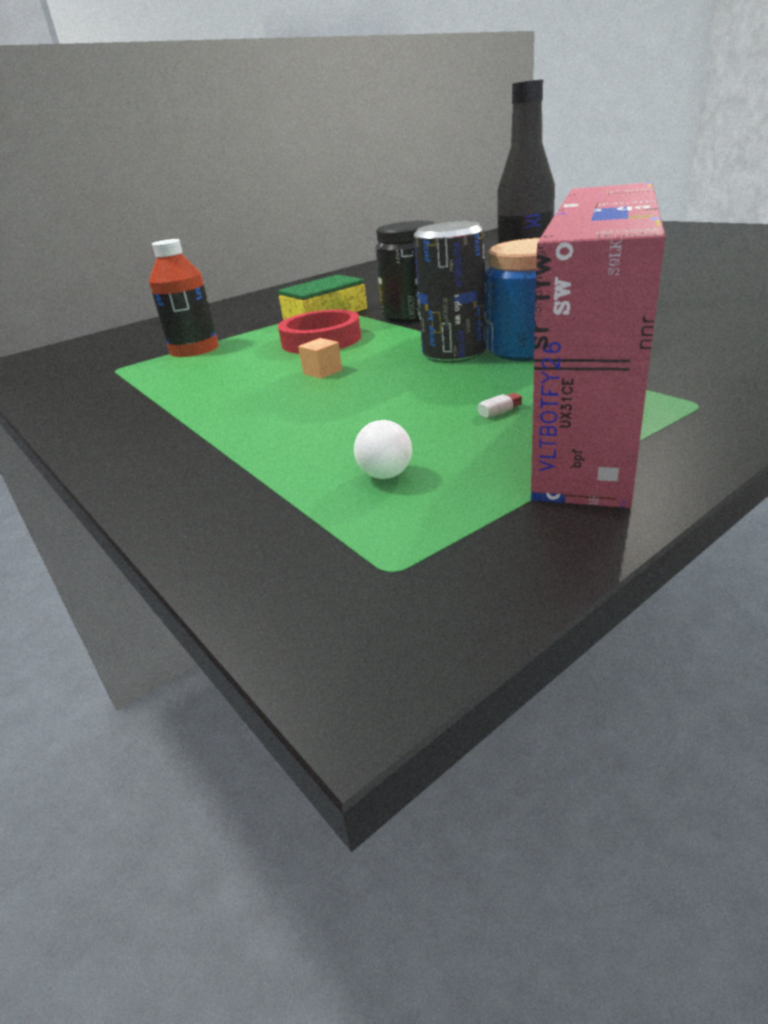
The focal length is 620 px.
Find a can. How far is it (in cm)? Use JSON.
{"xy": [451, 290], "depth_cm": 58.3}
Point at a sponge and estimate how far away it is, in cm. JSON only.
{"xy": [324, 296], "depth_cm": 79.3}
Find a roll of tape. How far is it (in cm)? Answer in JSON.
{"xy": [320, 320], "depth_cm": 76.2}
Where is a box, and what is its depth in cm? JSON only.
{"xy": [594, 343], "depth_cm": 32.7}
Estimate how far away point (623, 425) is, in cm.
34.5
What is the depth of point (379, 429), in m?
0.412
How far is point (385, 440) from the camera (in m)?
0.408
